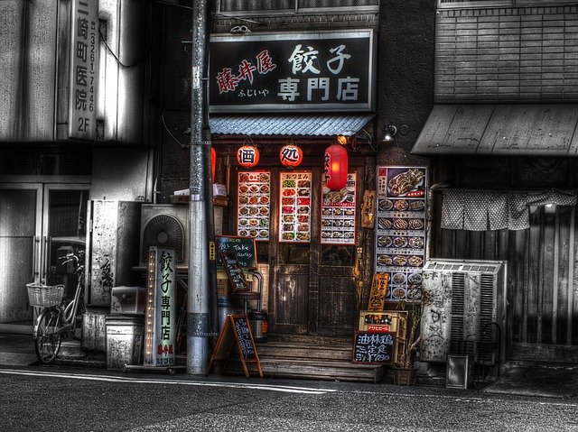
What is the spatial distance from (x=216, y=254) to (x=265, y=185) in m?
2.31

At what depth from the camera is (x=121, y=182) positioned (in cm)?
2047

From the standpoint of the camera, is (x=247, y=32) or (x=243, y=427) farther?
(x=247, y=32)

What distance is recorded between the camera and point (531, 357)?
17.7m

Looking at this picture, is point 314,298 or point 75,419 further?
point 314,298

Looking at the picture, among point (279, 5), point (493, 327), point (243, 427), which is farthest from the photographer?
point (279, 5)

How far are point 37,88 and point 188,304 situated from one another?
5.35 meters

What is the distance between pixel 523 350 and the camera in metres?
17.7

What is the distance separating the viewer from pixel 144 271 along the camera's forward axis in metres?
19.9

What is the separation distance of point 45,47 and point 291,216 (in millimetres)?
5647

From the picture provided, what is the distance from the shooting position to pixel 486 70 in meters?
18.2

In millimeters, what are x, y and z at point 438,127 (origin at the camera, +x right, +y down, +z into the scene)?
(2636, -1561, 17953)

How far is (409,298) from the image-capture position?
18625 millimetres

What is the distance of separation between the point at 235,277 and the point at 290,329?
1.84 m

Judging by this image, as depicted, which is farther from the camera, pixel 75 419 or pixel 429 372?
pixel 429 372

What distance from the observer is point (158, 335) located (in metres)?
17.0

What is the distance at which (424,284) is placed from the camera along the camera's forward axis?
16828 millimetres

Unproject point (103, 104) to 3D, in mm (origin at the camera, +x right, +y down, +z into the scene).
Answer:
(-3464, -2090, 19000)

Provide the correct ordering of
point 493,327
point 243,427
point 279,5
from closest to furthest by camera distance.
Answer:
point 243,427, point 493,327, point 279,5

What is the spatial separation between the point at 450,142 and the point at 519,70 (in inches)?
75.8

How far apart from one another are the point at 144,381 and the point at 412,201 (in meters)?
6.15

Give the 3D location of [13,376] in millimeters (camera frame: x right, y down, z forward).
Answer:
(-4273, 2490, 15766)

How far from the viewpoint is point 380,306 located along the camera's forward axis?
728 inches
